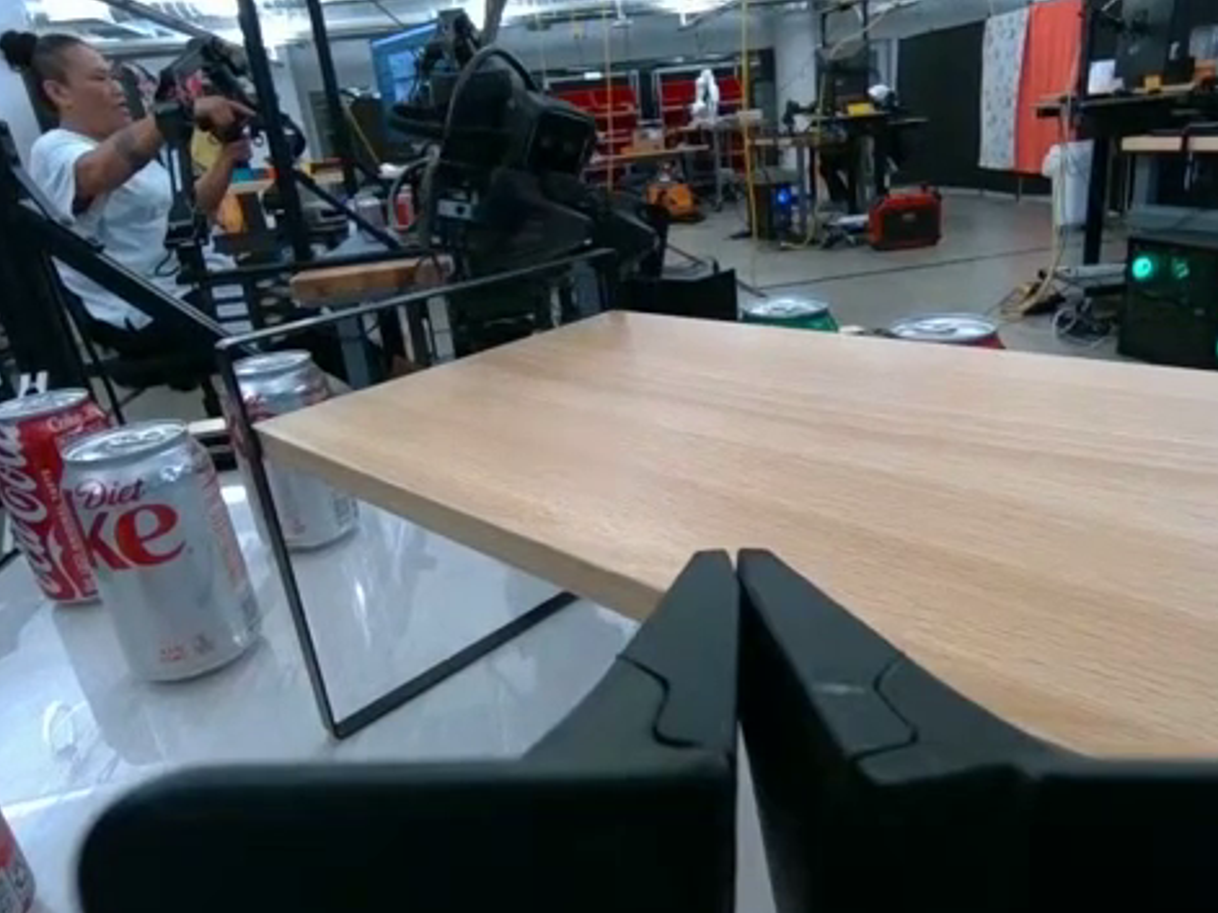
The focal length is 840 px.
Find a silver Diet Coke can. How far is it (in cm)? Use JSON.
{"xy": [327, 523], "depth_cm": 56.5}
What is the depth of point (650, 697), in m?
0.068
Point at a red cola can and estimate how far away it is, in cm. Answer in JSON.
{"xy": [27, 425], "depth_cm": 48.2}
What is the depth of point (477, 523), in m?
0.228
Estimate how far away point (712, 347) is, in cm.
35.9
